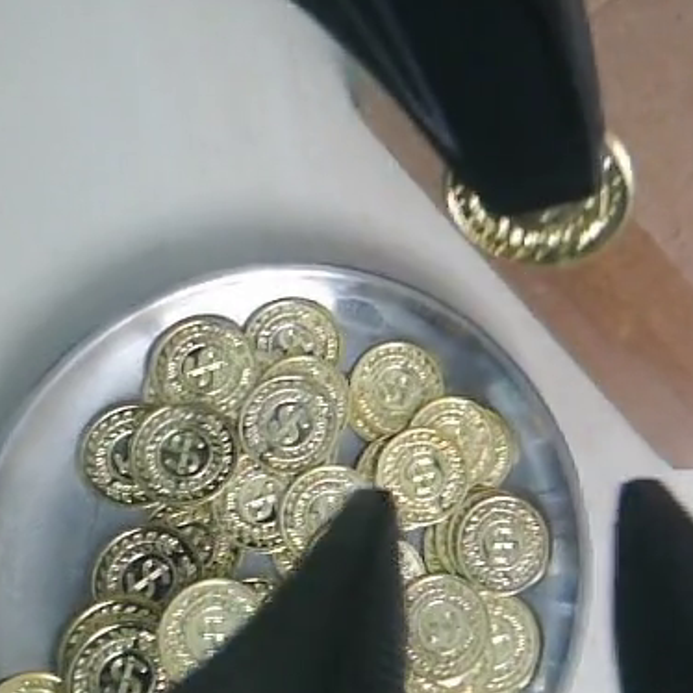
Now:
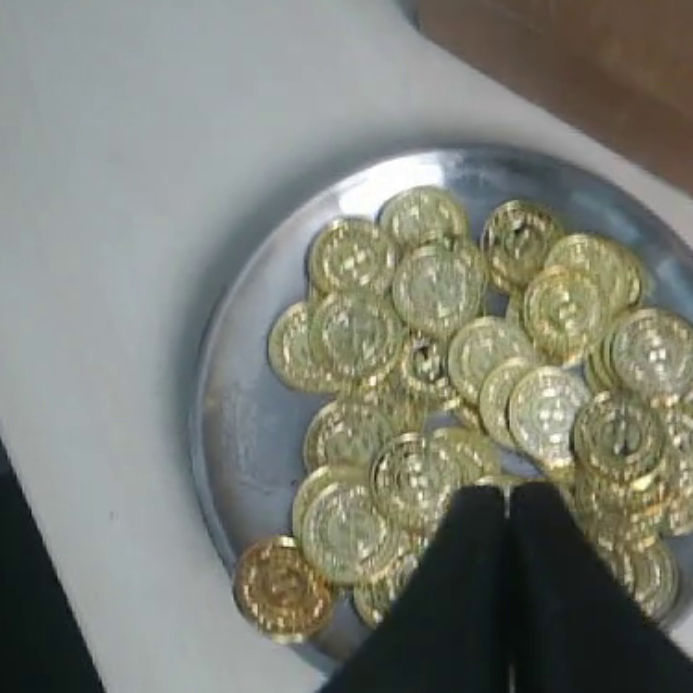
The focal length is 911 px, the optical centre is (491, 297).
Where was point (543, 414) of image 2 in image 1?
hidden
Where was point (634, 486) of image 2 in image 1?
[442, 683]
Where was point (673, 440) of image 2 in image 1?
[495, 638]
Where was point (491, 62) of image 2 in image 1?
[422, 173]
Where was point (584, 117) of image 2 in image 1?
[501, 264]
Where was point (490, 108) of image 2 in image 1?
[406, 218]
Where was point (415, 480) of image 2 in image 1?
[210, 634]
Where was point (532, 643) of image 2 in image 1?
on the gripper
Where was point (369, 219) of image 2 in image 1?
[235, 324]
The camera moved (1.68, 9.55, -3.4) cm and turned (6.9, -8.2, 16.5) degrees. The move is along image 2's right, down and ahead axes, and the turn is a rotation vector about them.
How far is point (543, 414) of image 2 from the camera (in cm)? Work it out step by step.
In image 1: hidden, so can't triangulate
Depth by eye ≈ 33.8 cm
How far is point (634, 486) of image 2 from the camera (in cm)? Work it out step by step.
In image 1: (442, 683)
Lens distortion: small
Without the rotation = (442, 683) rotated by (-6.9, 8.2, -16.5) degrees = (709, 803)
Disparity in y = 803 - 486 = 317 px
Pixels from centre = 803 - 297 = 506 px
Depth = (focal length * move down - pixels from centre * move ahead) / disparity = (911 * 9.55 - 506 * (-3.4)) / 317 = (8700.05 - (-1720.4)) / 317 = 10420.45 / 317 = 32.9 cm
